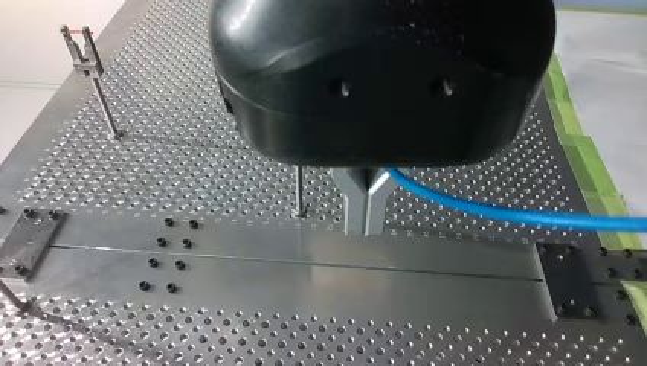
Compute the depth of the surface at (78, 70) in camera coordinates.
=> 597 millimeters
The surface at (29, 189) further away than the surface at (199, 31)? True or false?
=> false
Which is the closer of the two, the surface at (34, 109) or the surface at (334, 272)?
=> the surface at (334, 272)
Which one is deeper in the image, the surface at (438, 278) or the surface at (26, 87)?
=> the surface at (26, 87)
